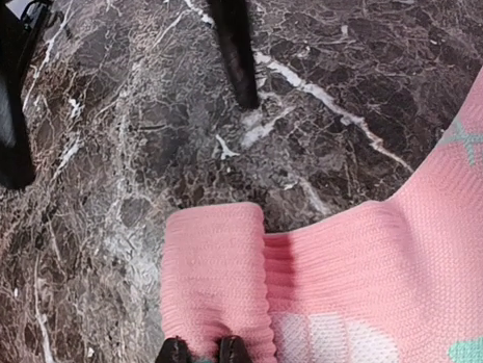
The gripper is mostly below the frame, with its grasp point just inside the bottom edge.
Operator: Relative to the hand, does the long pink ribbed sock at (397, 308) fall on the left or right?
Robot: right
